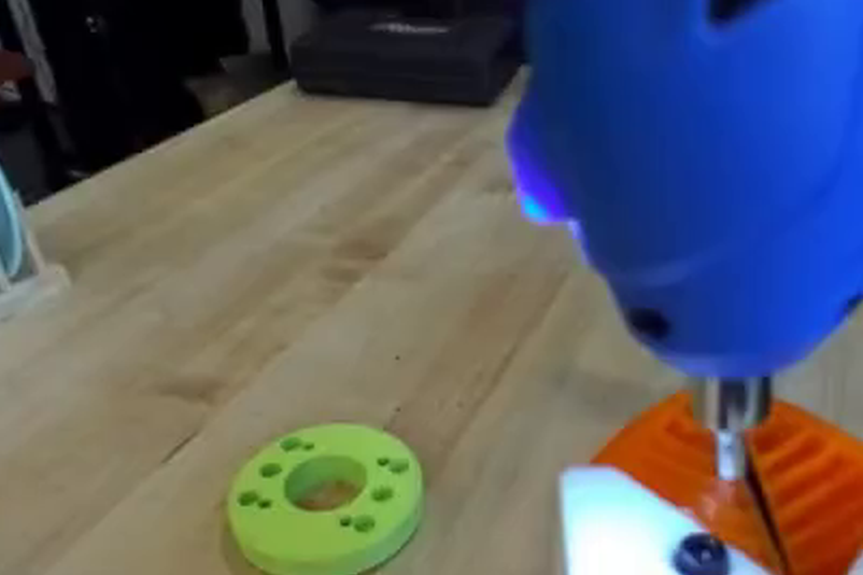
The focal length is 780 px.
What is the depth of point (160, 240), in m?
0.603
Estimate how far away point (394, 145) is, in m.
0.771
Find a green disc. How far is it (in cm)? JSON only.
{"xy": [326, 498], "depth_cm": 37.8}
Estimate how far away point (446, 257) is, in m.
0.584
